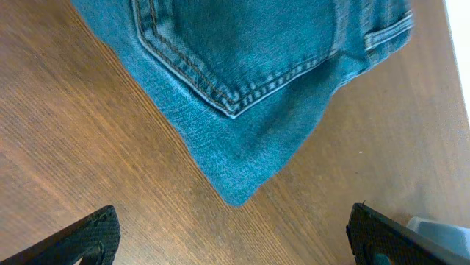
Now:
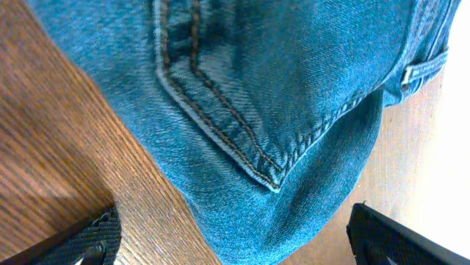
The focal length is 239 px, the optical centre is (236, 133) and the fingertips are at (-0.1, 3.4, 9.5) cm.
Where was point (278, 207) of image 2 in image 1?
[244, 136]
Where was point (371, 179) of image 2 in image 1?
[375, 148]
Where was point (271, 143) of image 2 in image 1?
[220, 82]
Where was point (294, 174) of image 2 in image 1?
[256, 115]
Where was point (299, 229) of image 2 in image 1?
[263, 152]
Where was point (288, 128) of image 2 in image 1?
[237, 76]
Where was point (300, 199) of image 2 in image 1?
[263, 132]
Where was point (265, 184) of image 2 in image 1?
[220, 109]
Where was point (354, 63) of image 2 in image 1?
[288, 31]
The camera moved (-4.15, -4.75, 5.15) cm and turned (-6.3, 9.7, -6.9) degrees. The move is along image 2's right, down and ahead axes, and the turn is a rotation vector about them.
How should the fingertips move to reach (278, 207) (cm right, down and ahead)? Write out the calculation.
In image 1: (244, 136)
Lens distortion: small
With the camera's turn undone = (244, 136) rotated by (6.3, -9.7, 6.9) degrees = (205, 108)
Disparity in y = 108 - 207 = -99 px
Pixels from centre = 108 - 133 = -25 px
Depth = (focal length · move down - pixels from centre · move ahead) / disparity = (239 · (-4.75) - (-25) · 5.15) / (-99) = (-1135.25 - (-128.75)) / (-99) = -1006.5 / (-99) = 10.2 cm
Right of the camera = (x - centre x) · depth / focal length = (278 - 236) · 10.2 / 239 = 1.8 cm
Down from the camera = (y - centre y) · depth / focal length = (207 - 133) · 10.2 / 239 = 3.2 cm
From the fingertips = (right, down, depth) - fingertips = (1.8, 3.2, 10.2) - (-0.1, 3.4, 9.5) = (1.9, -0.2, 0.7) cm
Between the fingers? maybe
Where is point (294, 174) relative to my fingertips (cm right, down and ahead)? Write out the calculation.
In image 1: (256, 115)
Lens distortion: small
With the camera's turn undone = (256, 115) rotated by (6.3, -9.7, 6.9) degrees = (219, 88)
Disparity in y = 88 - 174 = -86 px
Pixels from centre = 88 - 133 = -45 px
Depth = (focal length · move down - pixels from centre · move ahead) / disparity = (239 · (-4.75) - (-45) · 5.15) / (-86) = (-1135.25 - (-231.75)) / (-86) = -903.5 / (-86) = 10.5 cm
Right of the camera = (x - centre x) · depth / focal length = (294 - 236) · 10.5 / 239 = 2.5 cm
Down from the camera = (y - centre y) · depth / focal length = (174 - 133) · 10.5 / 239 = 1.8 cm
From the fingertips = (right, down, depth) - fingertips = (2.5, 1.8, 10.5) - (-0.1, 3.4, 9.5) = (2.6, -1.6, 1.0) cm
Between the fingers? no
